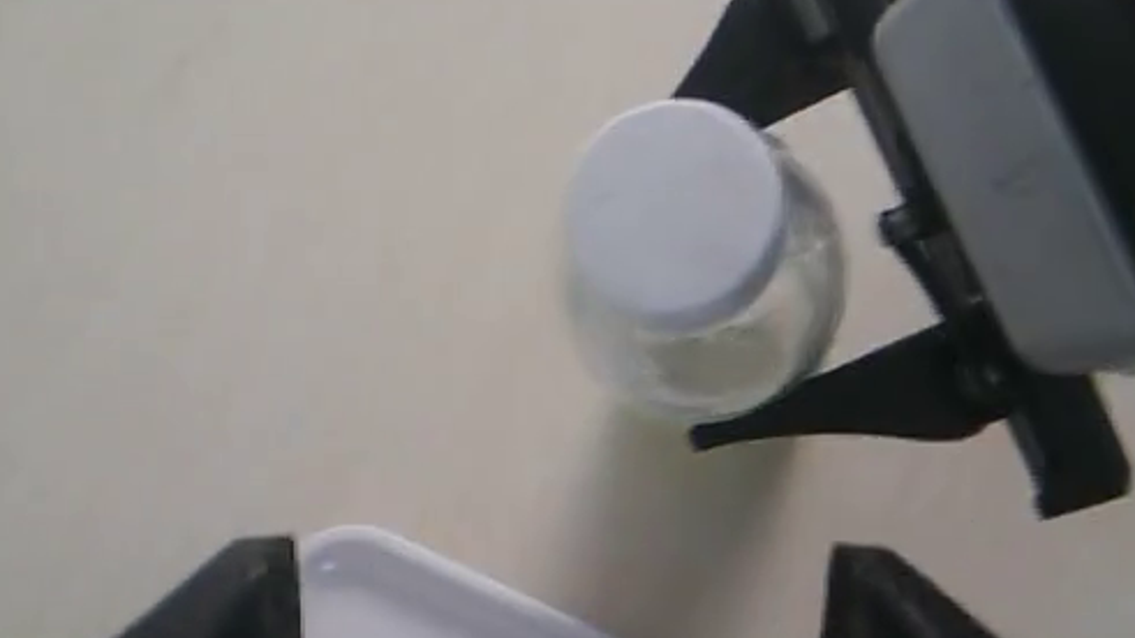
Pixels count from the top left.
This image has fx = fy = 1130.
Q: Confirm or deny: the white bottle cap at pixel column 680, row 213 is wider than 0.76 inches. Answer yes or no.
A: Yes
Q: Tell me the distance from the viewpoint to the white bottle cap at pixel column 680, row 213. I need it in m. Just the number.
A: 0.194
